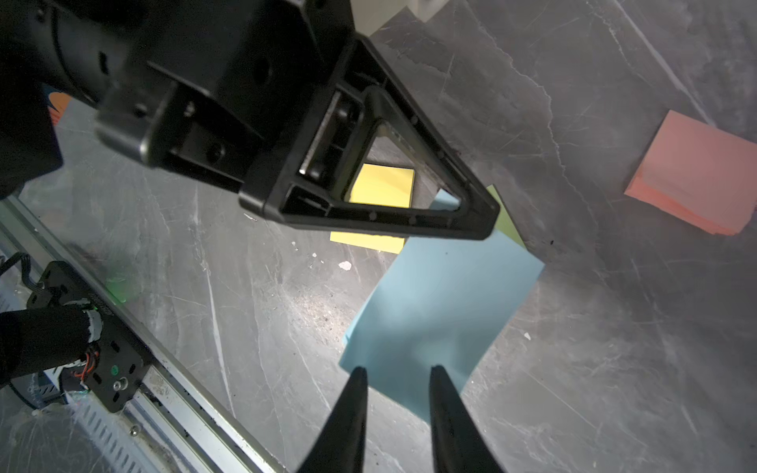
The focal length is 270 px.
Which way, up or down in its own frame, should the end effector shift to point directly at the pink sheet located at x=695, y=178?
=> Go up.
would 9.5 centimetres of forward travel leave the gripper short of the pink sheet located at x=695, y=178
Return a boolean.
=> true
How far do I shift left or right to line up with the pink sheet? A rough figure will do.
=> It's 24 centimetres to the right.
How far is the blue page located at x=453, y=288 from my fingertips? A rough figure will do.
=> Roughly 4 centimetres.
